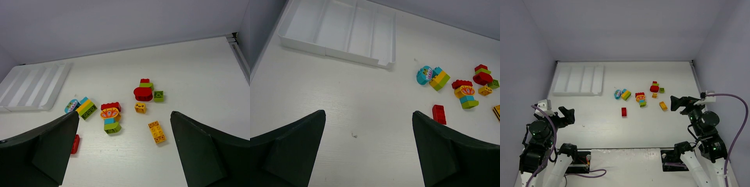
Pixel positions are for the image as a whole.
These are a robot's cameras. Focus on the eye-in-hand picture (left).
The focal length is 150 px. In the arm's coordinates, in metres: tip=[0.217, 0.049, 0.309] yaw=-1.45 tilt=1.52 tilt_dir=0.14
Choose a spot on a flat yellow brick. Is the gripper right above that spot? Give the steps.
Flat yellow brick: pixel (157, 131)
Spot straight below the gripper: (156, 174)
Gap right in the picture: about 0.015 m
Gap up in the picture: about 0.106 m
Picture right, in the arm's axes = (cos(yaw), sin(yaw)) = (cos(-1.45), sin(-1.45)) = (0.121, -0.993)
Picture up, in the arm's axes = (-sin(yaw), cos(yaw)) = (0.993, 0.121)
Move = gap right * picture right + gap up * picture up = 0.015 * (0.121, -0.993) + 0.106 * (0.993, 0.121) = (0.107, -0.002) m
Goal = tip + move = (0.217, 0.049) + (0.107, -0.002) = (0.324, 0.047) m
Distance to move = sqrt(0.107^2 + (-0.002)^2) = 0.107 m
Lined up (within 0.02 m)? 0.107 >= 0.02, so no
